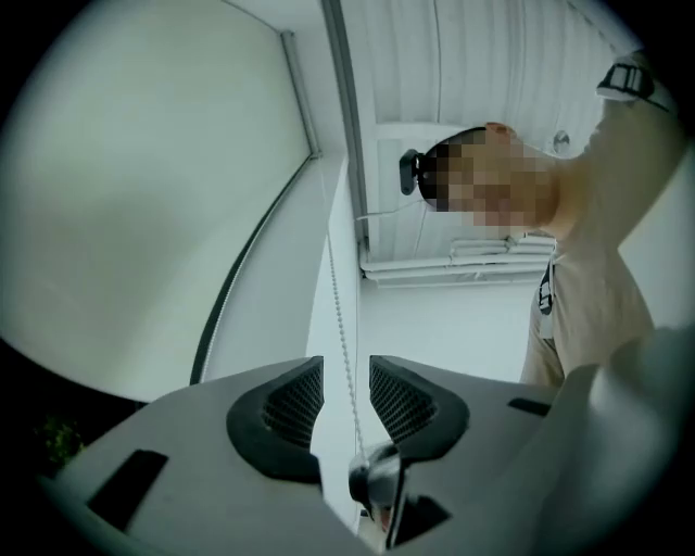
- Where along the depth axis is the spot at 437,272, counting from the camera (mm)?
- about 1719 mm
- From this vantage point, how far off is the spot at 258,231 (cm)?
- about 47.8 cm
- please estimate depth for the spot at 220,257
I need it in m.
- about 0.329 m
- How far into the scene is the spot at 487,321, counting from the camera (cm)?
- about 165.3 cm
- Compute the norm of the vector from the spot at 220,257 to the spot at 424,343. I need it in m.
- about 1.907 m
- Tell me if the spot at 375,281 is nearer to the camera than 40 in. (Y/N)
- N
